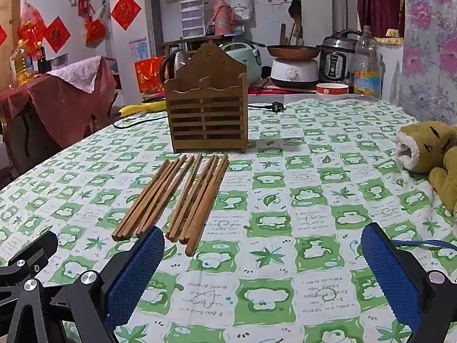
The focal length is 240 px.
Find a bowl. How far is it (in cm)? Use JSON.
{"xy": [329, 92], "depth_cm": 79.4}
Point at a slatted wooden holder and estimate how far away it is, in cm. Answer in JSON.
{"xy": [207, 94], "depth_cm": 39.5}
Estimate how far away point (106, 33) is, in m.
2.272
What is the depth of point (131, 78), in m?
2.394
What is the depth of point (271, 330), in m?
0.135
